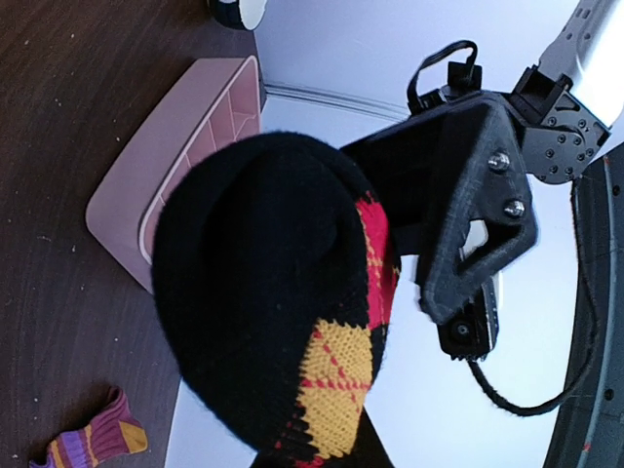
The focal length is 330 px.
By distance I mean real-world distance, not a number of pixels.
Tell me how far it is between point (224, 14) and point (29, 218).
33.9 cm.
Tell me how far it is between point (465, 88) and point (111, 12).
31.4 cm.
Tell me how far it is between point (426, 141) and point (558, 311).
85.5 cm.
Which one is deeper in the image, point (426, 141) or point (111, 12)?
Point (111, 12).
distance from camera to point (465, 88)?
21.2 cm.
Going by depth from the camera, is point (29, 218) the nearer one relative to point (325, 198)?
Nope.
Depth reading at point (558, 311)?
69.3 cm.
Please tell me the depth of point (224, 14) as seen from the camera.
36.0 cm.
